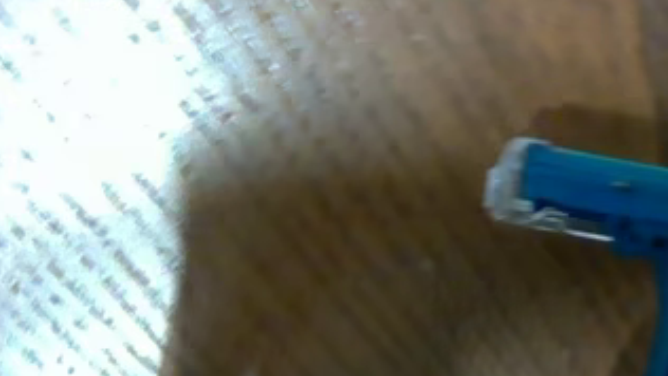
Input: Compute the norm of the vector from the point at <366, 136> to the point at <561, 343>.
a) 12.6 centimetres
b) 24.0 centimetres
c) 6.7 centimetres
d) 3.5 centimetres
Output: d
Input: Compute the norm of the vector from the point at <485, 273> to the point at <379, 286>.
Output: 1.3 centimetres
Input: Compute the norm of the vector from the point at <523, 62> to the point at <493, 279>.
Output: 2.5 centimetres
